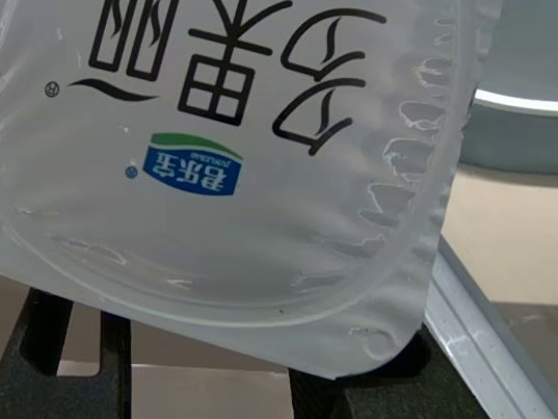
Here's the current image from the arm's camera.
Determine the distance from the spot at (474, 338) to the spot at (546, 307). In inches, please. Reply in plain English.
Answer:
I get 6.2in.
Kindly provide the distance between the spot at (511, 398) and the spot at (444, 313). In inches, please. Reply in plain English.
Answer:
approx 1.9in
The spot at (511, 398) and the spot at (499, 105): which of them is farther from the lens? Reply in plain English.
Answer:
The spot at (499, 105) is the more distant one.
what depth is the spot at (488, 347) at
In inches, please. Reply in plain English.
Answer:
I'd estimate 13.2in.
